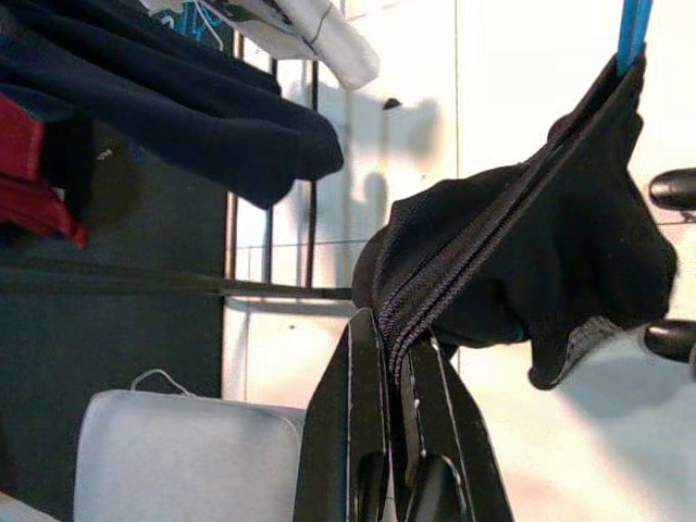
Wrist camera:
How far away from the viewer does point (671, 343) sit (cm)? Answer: 66.3
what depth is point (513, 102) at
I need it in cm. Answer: 84.6
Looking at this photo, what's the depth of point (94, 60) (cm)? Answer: 46.2
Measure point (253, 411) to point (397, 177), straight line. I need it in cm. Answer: 54.7
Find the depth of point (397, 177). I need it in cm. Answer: 95.0
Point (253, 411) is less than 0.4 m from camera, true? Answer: nope
